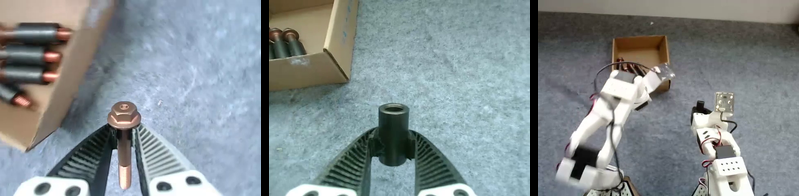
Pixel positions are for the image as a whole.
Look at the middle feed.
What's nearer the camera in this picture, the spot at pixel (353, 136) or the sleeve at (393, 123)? The sleeve at (393, 123)
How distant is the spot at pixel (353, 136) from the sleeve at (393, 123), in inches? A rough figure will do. 4 in
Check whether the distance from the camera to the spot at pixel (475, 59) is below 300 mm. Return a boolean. True
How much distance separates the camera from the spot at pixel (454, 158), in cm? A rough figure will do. 16 cm
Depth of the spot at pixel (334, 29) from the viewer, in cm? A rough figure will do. 19 cm
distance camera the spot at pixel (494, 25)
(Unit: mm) 221 mm
